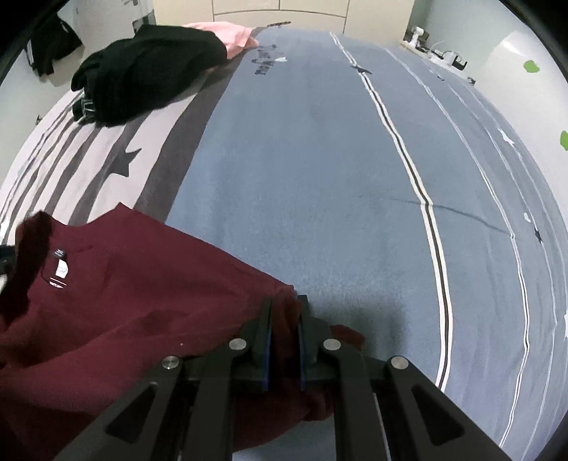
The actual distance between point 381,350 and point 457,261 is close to 11.9 centimeters.
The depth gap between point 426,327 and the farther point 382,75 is 18.6 centimeters.
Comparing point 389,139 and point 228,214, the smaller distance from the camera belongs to point 228,214.
